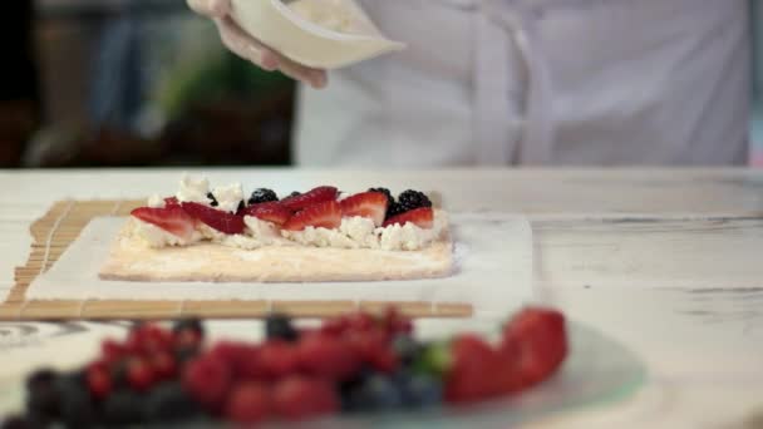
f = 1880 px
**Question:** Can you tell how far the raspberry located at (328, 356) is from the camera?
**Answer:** In this image, the depth of the raspberry located at (328, 356) is roughly 913 millimeters.

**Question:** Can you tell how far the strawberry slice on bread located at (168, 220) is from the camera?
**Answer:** In this image, the depth of the strawberry slice on bread located at (168, 220) is roughly 1235 millimeters.

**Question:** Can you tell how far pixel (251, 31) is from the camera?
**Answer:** In this image, the depth of pixel (251, 31) is roughly 1316 millimeters.

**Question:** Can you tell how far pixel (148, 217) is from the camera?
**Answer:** In this image, the depth of pixel (148, 217) is roughly 1233 millimeters.

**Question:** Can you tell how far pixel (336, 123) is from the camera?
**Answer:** In this image, the depth of pixel (336, 123) is roughly 1648 millimeters.

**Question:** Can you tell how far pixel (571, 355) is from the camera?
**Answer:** In this image, the depth of pixel (571, 355) is roughly 1000 millimeters.

